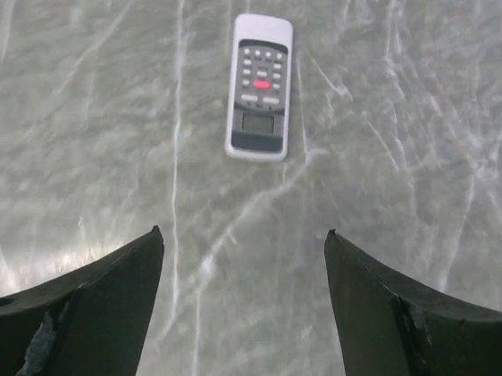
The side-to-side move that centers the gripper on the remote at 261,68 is 9 mm to the right.
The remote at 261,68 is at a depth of 310 mm.
